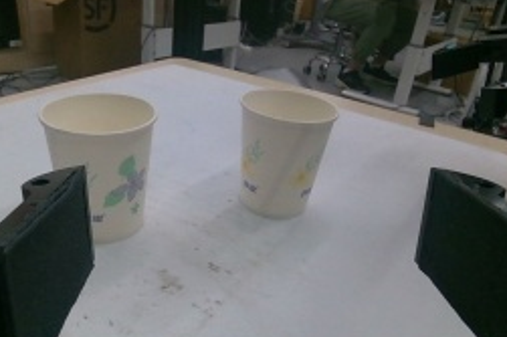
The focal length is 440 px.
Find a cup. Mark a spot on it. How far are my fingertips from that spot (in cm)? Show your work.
Where the fingertips would meet: at (253, 216), depth ≈ 11.4 cm
Cup: at (110, 116), depth ≈ 30.2 cm
Forward = object depth - fingertip depth = 30.2 - 11.4 = 18.8 cm
Right of the fingertips ≈ -8.3 cm
Down from the fingertips ≈ -5.7 cm
Straight-line distance = √(forward² + right² + down²) = √(18.8² + (-8.3)² + (-5.7)²) = 21.3 cm
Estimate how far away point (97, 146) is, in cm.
24.4
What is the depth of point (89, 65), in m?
2.601
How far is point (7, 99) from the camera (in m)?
0.519
